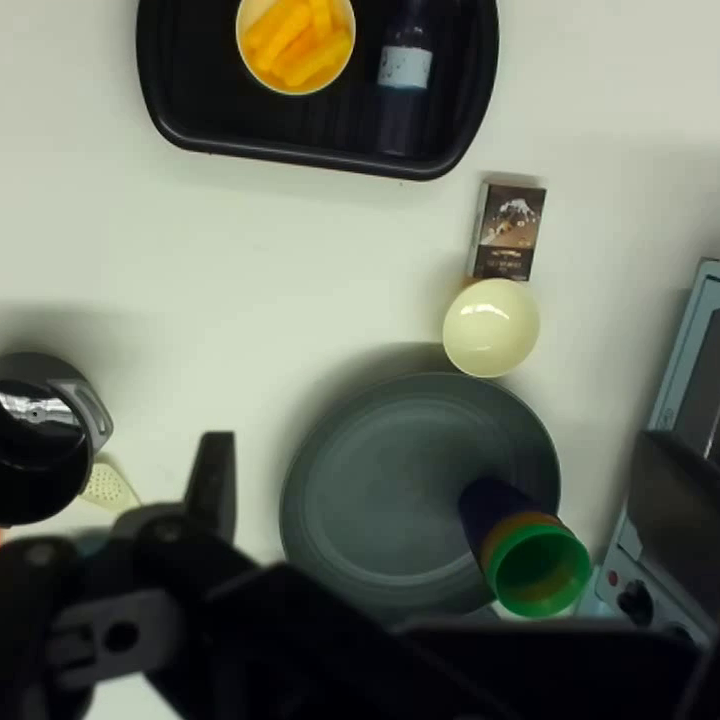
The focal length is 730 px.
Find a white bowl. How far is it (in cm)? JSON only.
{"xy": [295, 45], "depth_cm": 51.2}
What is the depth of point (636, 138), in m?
0.589
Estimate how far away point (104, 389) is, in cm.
60.3
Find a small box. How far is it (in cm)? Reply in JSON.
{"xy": [507, 230], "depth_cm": 58.7}
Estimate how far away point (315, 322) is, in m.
0.606
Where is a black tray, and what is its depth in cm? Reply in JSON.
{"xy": [314, 156], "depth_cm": 53.8}
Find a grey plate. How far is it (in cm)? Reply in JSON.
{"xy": [384, 481], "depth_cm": 65.5}
